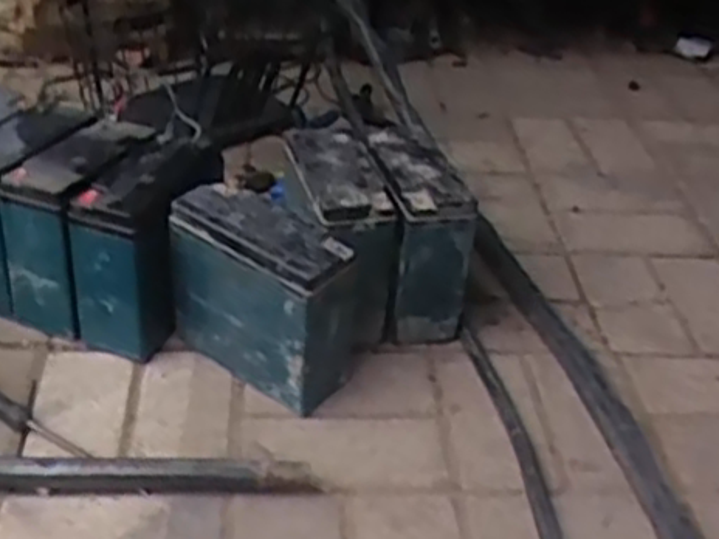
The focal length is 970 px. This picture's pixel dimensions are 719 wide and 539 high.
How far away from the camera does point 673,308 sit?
1066 mm

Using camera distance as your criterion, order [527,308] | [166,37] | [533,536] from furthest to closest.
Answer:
1. [166,37]
2. [527,308]
3. [533,536]

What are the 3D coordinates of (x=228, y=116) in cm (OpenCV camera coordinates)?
(-17.2, -20.0, 126.9)

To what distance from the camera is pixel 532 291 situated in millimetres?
1033

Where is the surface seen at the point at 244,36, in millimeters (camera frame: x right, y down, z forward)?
(-169, -342, 1417)

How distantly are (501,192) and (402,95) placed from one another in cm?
17.2

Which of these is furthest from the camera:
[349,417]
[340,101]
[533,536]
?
[340,101]

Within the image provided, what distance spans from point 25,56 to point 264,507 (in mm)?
957

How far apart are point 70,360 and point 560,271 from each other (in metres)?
0.546

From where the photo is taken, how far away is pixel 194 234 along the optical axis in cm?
86.8

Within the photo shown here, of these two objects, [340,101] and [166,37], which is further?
[166,37]

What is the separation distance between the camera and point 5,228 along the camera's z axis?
91.5 cm

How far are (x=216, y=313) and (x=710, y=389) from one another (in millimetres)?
488

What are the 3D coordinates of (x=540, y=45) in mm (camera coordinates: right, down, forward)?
(282, -351, 1531)

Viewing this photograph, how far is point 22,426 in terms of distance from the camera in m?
0.852

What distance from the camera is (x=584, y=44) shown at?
1.499 metres

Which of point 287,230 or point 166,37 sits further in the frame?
point 166,37

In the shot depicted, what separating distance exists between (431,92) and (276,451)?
70.2 centimetres

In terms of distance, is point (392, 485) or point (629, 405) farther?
point (629, 405)

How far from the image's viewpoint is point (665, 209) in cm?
121.9

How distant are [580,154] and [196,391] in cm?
63.0

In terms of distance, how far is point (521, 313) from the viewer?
1021 millimetres

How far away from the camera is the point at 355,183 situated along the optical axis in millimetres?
917
